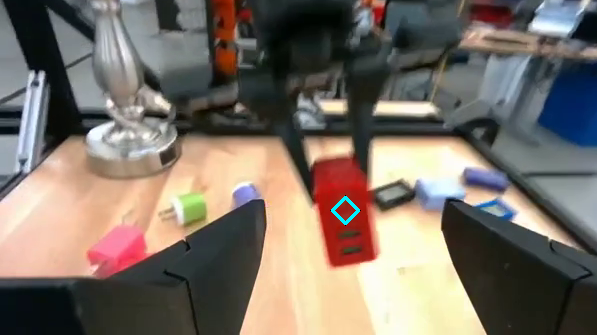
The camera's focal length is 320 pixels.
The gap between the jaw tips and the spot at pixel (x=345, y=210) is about 6 centimetres.
